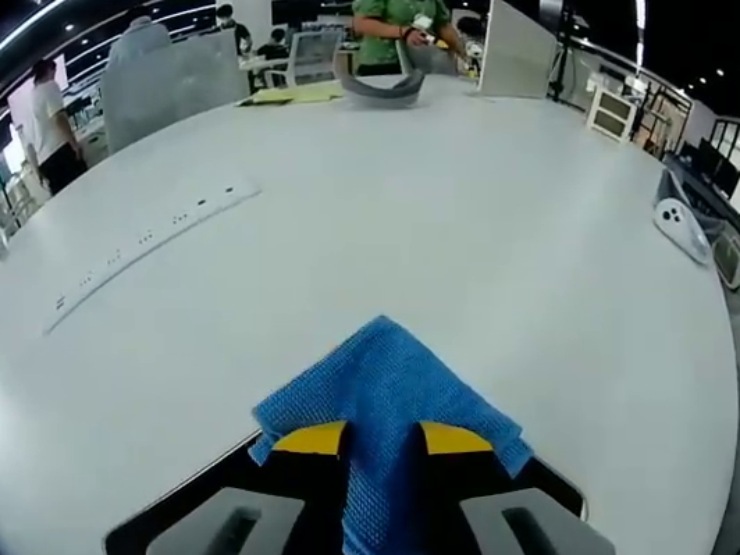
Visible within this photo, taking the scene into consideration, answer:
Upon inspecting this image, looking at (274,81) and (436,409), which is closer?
(436,409)

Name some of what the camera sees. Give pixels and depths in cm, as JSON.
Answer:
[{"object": "blue cleaning cloth", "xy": [384, 413], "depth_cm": 11.8}]

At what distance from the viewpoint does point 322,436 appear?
93 mm

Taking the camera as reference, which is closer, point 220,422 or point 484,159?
point 220,422

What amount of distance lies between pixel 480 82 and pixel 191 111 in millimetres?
886

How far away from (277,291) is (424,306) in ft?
0.321

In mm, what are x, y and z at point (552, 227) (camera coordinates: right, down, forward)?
(187, -54, 257)

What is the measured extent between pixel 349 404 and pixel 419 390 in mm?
33

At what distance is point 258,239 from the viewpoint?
229 millimetres

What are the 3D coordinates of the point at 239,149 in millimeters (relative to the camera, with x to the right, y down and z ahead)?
(-193, -193, 379)

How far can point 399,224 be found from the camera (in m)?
0.244

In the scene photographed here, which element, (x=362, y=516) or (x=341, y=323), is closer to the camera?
(x=362, y=516)

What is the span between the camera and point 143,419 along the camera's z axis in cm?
12.1

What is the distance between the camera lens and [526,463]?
0.109 metres

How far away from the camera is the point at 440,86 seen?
0.817m

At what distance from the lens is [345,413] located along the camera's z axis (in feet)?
0.383

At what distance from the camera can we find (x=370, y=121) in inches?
17.91

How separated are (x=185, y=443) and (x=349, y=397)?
9.8 centimetres
